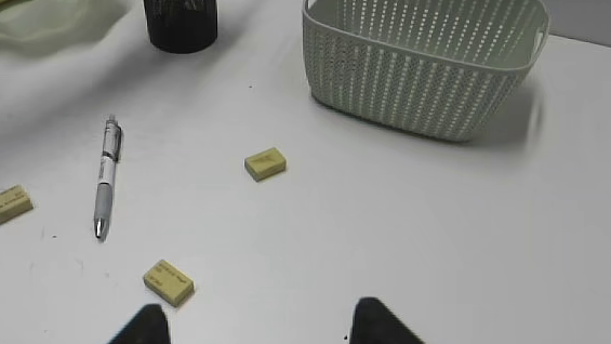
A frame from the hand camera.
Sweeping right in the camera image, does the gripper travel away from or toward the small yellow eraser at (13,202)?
away from

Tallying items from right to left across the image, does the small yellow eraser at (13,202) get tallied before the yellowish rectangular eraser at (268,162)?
no

